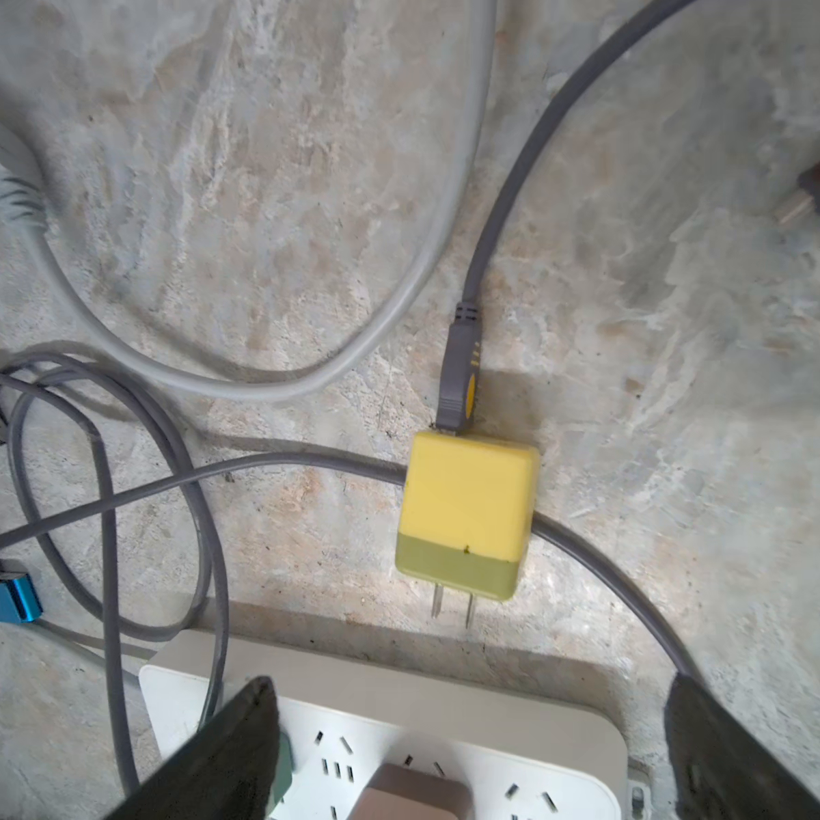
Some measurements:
lens-to-white power strip at (537, 756) distance:
16.7 cm
the yellow charger block at (469, 490) aperture needed:
4.2 cm
the yellow charger block at (469, 490) distance from viewpoint:
14.5 cm
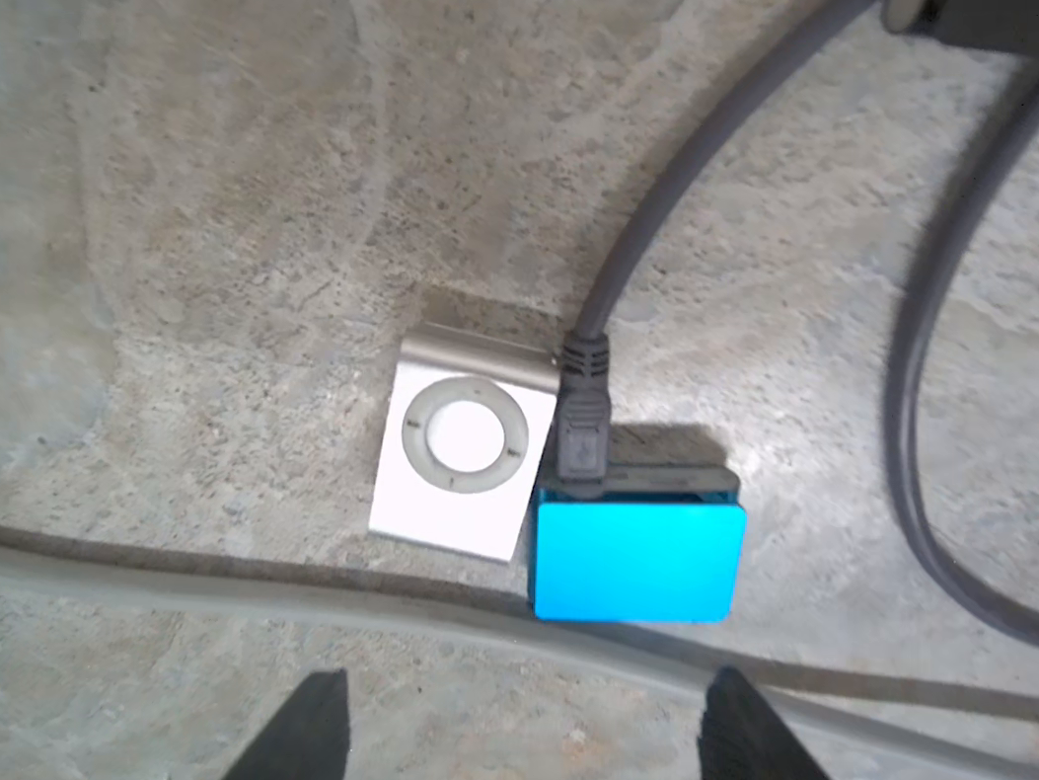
lens-to-round control wheel at (465, 425) distance:
11.6 cm
the round control wheel at (465, 425) aperture needed:
2.2 cm
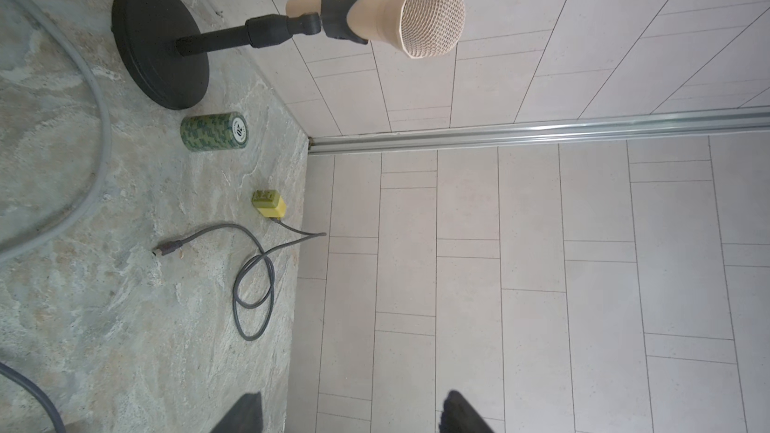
lens-to-green can at (210, 132) distance:
34.9 cm
